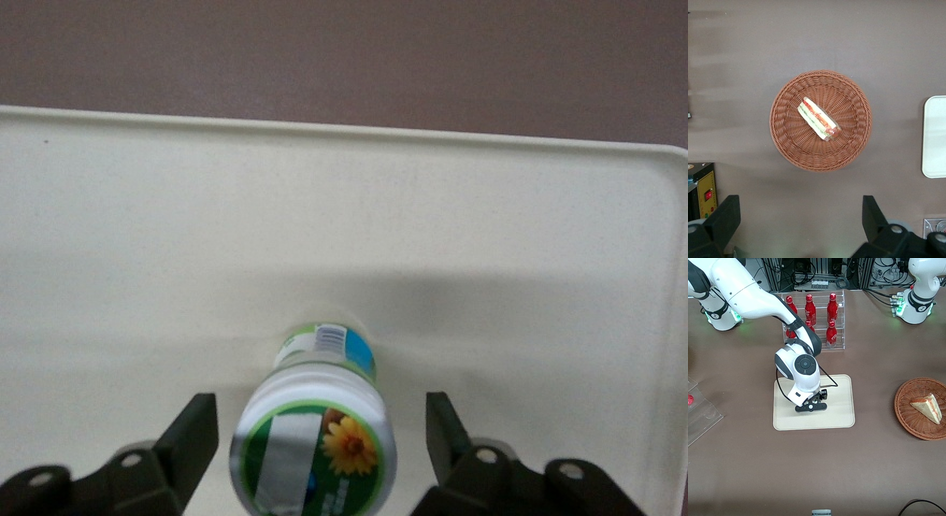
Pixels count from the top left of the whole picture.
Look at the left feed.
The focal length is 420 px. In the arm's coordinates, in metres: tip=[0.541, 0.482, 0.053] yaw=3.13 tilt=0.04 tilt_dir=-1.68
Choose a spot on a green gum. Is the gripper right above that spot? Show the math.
Green gum: pixel (314, 458)
Going straight down, the gripper lands at: (323, 400)
Error right in the image ≈ -0.002 m
Error up in the image ≈ -0.008 m
Image right, in the arm's axes = (cos(yaw), sin(yaw)) = (cos(3.13), sin(3.13)) = (-1.000, 0.012)
Image up, in the arm's axes = (-sin(yaw), cos(yaw)) = (-0.012, -1.000)
Move = error right · image right + error up · image up = -0.002 · (-1.000, 0.012) + (-0.008) · (-0.012, -1.000) = (0.002, 0.008) m
Goal = tip + move = (0.541, 0.482) + (0.002, 0.008) = (0.543, 0.490) m
Distance to move = √(0.002² + 0.008²) = 0.008 m
Lined up (within 0.02 m)? 0.008 < 0.02, so yes
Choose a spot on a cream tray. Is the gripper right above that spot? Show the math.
Cream tray: pixel (516, 269)
Going straight down, the gripper lands at: (323, 400)
Error right in the image ≈ 0.096 m
Error up in the image ≈ 0.040 m
Image right, in the arm's axes = (cos(yaw), sin(yaw)) = (cos(3.13), sin(3.13)) = (-1.000, 0.012)
Image up, in the arm's axes = (-sin(yaw), cos(yaw)) = (-0.012, -1.000)
Move = error right · image right + error up · image up = 0.096 · (-1.000, 0.012) + 0.040 · (-0.012, -1.000) = (-0.096, -0.039) m
Goal = tip + move = (0.541, 0.482) + (-0.096, -0.039) = (0.445, 0.443) m
Distance to move = √((-0.096)² + (-0.039)²) = 0.104 m
Lined up (within 0.02 m)? 0.104 ≥ 0.02, so no
